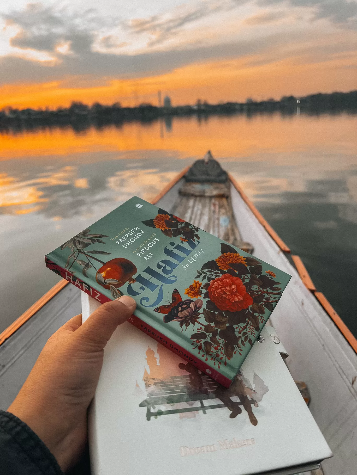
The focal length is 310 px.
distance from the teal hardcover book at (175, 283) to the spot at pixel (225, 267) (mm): 51
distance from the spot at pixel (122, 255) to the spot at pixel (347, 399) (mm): 281
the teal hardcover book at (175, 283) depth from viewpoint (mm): 268
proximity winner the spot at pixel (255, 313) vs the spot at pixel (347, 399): spot at pixel (255, 313)
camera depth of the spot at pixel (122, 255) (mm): 277
